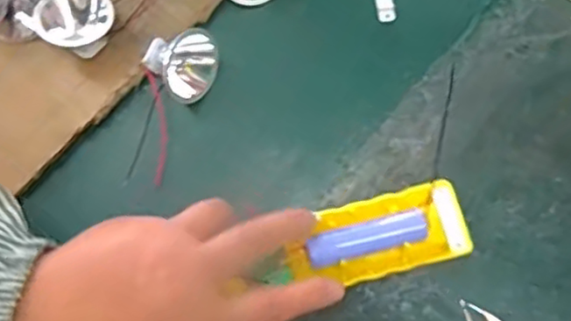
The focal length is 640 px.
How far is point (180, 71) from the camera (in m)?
0.369
